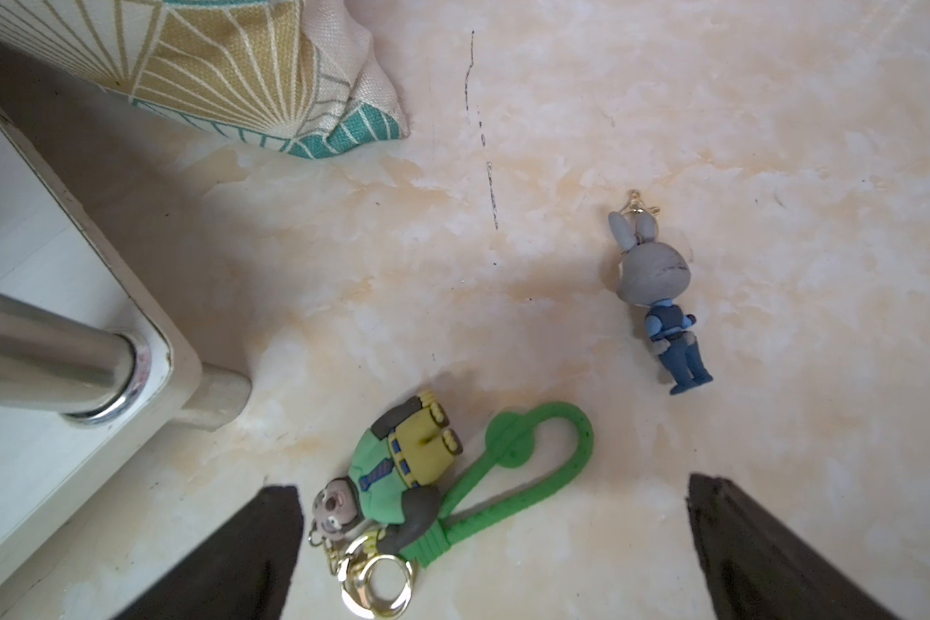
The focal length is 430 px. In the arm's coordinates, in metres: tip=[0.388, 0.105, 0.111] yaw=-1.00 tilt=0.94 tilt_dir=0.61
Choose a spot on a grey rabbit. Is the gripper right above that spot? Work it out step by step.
Grey rabbit: pixel (660, 296)
Spot straight below the gripper: (505, 513)
Gap right in the picture: about 0.072 m
Gap up in the picture: about 0.084 m
Picture right, in the arm's axes = (cos(yaw), sin(yaw)) = (cos(-1.00), sin(-1.00)) = (0.540, -0.841)
Picture up, in the arm's axes = (-sin(yaw), cos(yaw)) = (0.841, 0.540)
Move = gap right * picture right + gap up * picture up = 0.072 * (0.540, -0.841) + 0.084 * (0.841, 0.540) = (0.110, -0.015) m
Target = tip + move = (0.388, 0.105) + (0.110, -0.015) = (0.498, 0.090) m
Distance to move = sqrt(0.110^2 + (-0.015)^2) = 0.111 m
Lined up (within 0.02 m)? 0.111 >= 0.02, so no
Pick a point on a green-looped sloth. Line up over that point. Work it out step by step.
Green-looped sloth: pixel (399, 479)
Spot straight below the gripper: (505, 513)
Gap right in the picture: about -0.042 m
Gap up in the picture: about 0.010 m
Picture right, in the arm's axes = (cos(yaw), sin(yaw)) = (cos(-1.00), sin(-1.00)) = (0.540, -0.841)
Picture up, in the arm's axes = (-sin(yaw), cos(yaw)) = (0.841, 0.540)
Move = gap right * picture right + gap up * picture up = -0.042 * (0.540, -0.841) + 0.010 * (0.841, 0.540) = (-0.014, 0.041) m
Target = tip + move = (0.388, 0.105) + (-0.014, 0.041) = (0.374, 0.146) m
Distance to move = sqrt((-0.014)^2 + 0.041^2) = 0.043 m
Already lined up (within 0.02 m)? 0.043 >= 0.02, so no
